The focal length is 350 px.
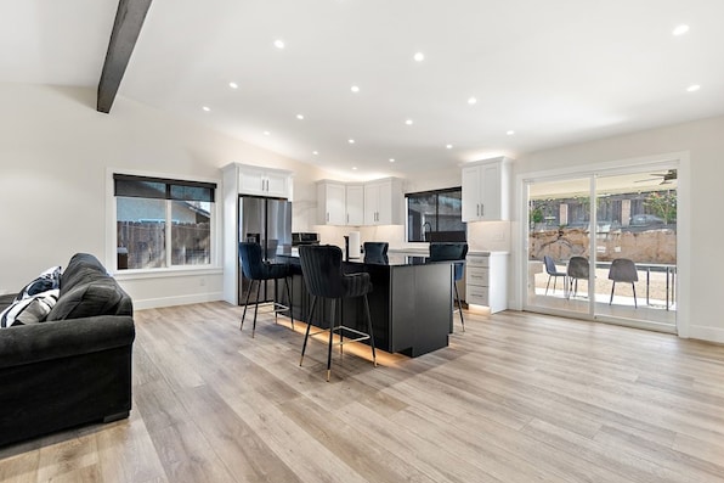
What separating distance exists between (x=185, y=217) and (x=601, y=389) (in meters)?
6.07

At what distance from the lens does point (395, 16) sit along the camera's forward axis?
276cm

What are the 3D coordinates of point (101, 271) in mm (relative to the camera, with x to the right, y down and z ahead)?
(-2212, 260, 2987)

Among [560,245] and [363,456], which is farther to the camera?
[560,245]

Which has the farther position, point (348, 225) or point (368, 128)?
point (348, 225)

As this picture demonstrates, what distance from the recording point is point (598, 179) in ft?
15.2

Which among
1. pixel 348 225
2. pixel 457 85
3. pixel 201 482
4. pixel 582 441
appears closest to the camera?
pixel 201 482

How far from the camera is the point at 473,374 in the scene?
281cm

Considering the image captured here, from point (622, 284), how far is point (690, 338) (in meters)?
0.92

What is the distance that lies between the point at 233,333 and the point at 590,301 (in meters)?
4.69

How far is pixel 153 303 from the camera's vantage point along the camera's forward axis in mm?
5472

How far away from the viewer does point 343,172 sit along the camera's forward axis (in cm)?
741

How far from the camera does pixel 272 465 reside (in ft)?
5.59

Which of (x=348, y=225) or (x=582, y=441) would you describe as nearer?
(x=582, y=441)

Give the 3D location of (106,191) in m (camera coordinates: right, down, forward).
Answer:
(-3.71, -0.72, 5.10)

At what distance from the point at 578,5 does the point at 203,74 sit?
3.91 m

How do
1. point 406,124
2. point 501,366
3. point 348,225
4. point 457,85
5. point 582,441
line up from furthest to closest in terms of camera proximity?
point 348,225, point 406,124, point 457,85, point 501,366, point 582,441

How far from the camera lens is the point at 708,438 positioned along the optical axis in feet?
6.13

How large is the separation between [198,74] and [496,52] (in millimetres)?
3423

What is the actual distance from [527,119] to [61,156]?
612 cm

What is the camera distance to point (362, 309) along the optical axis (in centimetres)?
334

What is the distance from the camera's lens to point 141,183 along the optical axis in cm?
542

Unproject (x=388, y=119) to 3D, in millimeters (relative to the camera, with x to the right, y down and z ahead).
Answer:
(357, -1627, 4631)
